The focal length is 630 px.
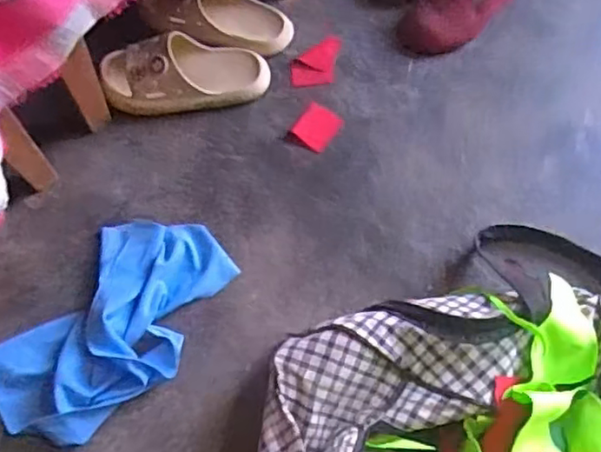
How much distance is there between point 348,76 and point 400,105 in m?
0.083

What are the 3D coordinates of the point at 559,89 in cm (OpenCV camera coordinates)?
(35.9, -18.8, 87.3)

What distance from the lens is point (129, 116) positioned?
843 mm

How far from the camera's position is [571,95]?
34.23 inches

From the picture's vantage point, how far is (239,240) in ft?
2.522

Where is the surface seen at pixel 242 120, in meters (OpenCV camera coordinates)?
(-0.077, -0.141, 0.845)

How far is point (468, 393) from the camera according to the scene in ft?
2.092

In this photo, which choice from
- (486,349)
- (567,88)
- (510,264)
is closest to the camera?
(486,349)

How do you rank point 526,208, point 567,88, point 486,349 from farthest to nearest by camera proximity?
point 567,88
point 526,208
point 486,349

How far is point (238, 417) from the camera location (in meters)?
0.684

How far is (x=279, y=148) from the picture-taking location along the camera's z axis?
0.827 m

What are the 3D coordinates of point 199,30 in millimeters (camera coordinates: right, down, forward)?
(-135, -260, 843)

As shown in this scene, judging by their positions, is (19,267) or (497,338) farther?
(19,267)

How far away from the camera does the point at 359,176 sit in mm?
803

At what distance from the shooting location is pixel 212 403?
2.250ft

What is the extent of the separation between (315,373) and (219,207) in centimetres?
25.2

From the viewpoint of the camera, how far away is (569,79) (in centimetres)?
88.2

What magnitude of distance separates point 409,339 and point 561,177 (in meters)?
0.323

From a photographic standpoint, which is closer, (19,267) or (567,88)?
(19,267)

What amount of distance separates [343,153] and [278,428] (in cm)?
36.5

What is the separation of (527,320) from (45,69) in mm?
520

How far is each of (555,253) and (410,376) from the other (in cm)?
25.0

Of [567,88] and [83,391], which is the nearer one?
[83,391]
